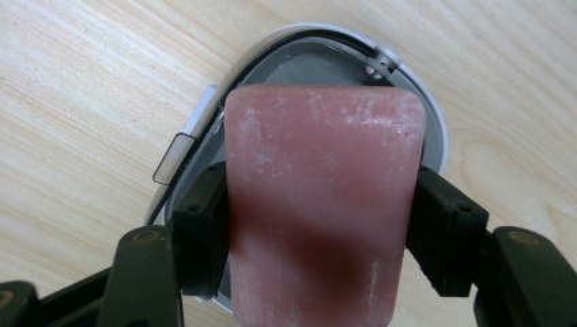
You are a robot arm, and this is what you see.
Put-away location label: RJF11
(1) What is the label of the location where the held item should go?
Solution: RJF11
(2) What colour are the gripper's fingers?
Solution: Black
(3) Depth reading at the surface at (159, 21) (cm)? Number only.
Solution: 13.9
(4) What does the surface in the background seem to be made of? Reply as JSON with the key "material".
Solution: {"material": "wood"}
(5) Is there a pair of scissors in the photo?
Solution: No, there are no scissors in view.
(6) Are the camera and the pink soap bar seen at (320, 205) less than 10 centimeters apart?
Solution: Yes.
